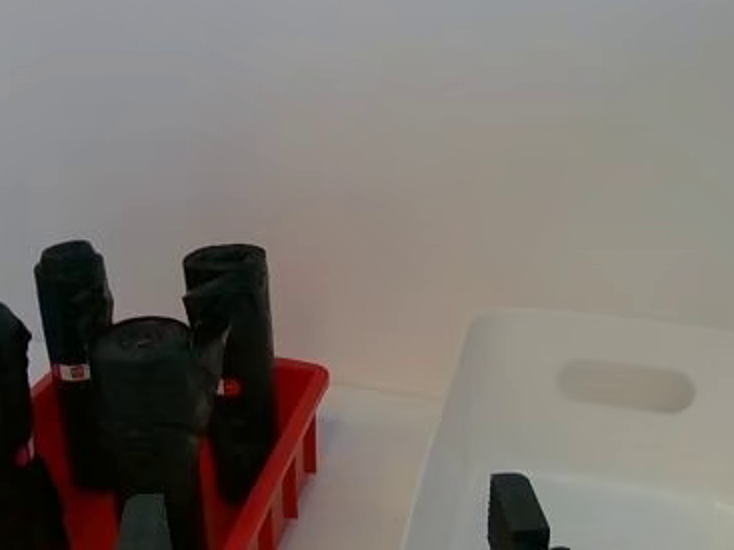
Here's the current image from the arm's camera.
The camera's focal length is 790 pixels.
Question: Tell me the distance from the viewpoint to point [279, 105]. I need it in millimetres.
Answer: I'd say 554 mm.

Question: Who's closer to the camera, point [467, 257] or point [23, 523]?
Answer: Point [23, 523] is the nearer one.

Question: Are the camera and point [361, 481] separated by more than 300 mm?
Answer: yes

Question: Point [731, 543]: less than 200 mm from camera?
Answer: no

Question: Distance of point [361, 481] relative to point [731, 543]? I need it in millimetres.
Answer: About 221 mm.

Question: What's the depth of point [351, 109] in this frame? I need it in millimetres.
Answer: About 544 mm from the camera.

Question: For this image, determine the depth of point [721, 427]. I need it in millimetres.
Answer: The depth is 486 mm.

